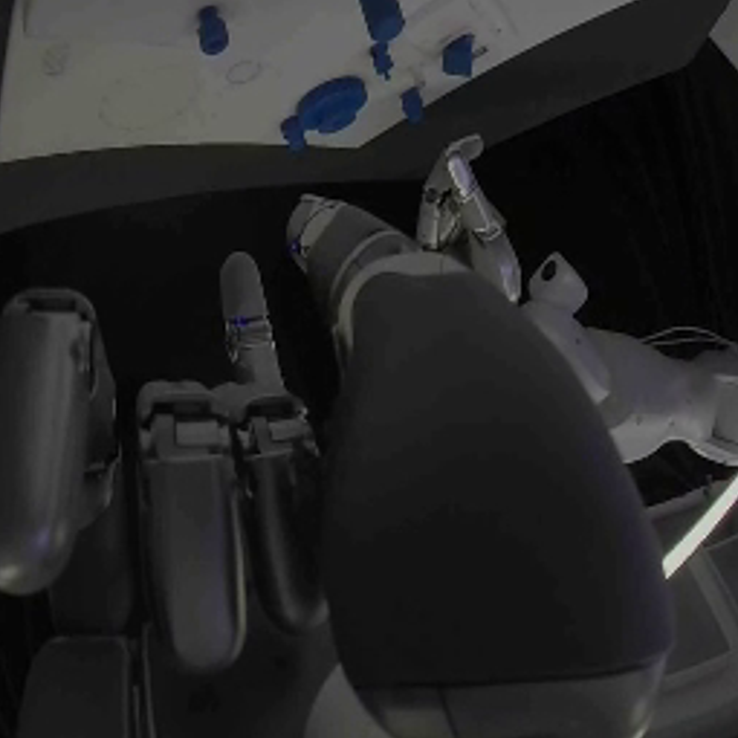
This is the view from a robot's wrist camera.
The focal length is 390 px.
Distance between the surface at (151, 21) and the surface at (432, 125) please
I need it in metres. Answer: In the real scene, the surface at (151, 21) and the surface at (432, 125) are separated by 0.439 metres, point to point.
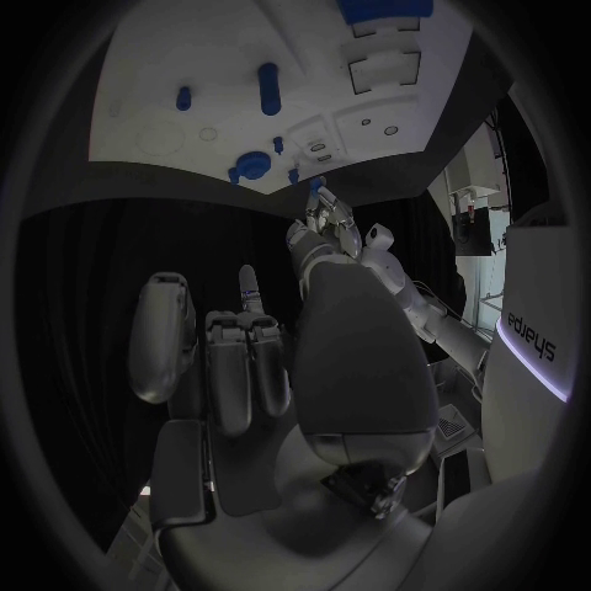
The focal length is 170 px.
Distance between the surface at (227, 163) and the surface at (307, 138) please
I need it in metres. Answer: In the real scene, the surface at (227, 163) and the surface at (307, 138) are separated by 0.135 metres, point to point.
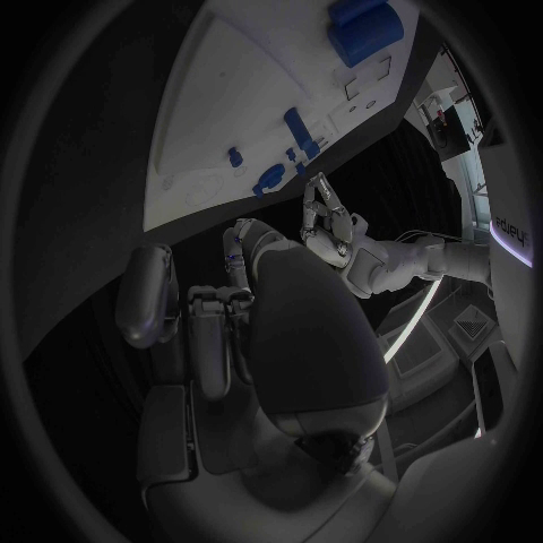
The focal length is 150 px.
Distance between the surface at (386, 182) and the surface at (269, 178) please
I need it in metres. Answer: In the real scene, the surface at (386, 182) and the surface at (269, 178) are separated by 1.453 metres, point to point.
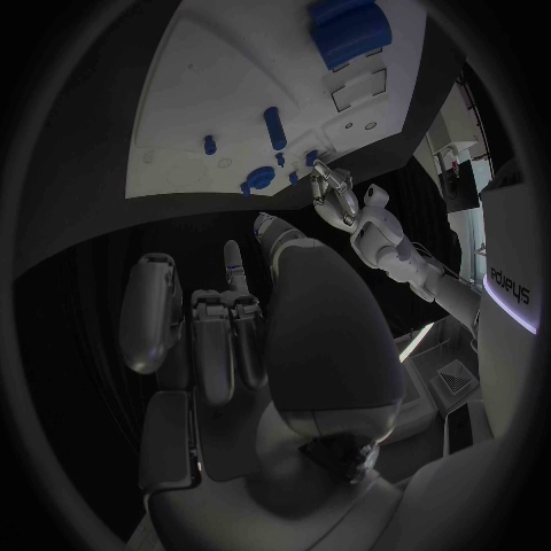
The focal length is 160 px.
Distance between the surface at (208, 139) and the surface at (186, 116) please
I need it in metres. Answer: In the real scene, the surface at (208, 139) and the surface at (186, 116) are separated by 0.038 metres, point to point.
